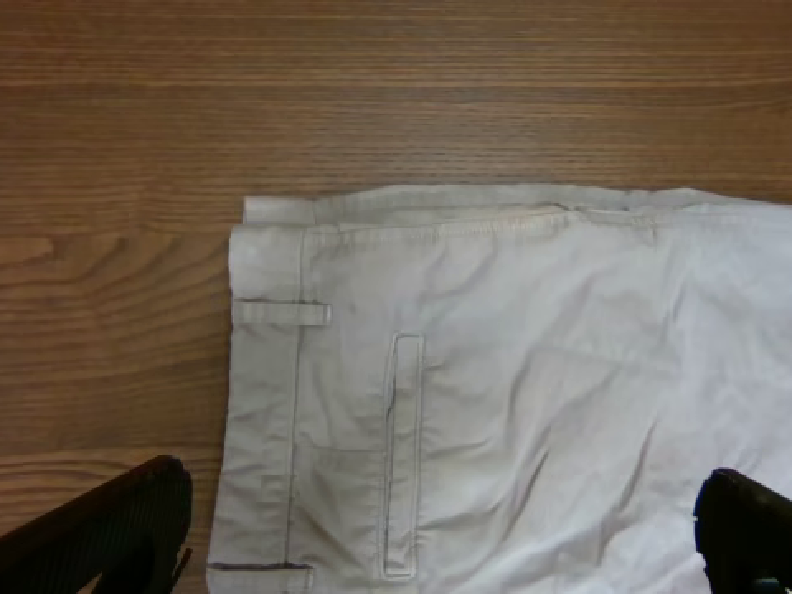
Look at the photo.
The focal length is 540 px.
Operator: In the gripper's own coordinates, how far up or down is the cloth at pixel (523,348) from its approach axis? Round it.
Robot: Move 10cm down.
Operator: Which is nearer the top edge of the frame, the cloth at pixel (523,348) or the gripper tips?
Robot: The cloth at pixel (523,348) is closer to the top edge than the gripper tips.
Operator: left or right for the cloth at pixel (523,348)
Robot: Hmm, right.
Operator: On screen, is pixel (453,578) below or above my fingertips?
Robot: Pixel (453,578) appears below the fingertips in the picture.
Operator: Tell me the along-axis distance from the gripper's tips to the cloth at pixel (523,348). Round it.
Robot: 21cm more.
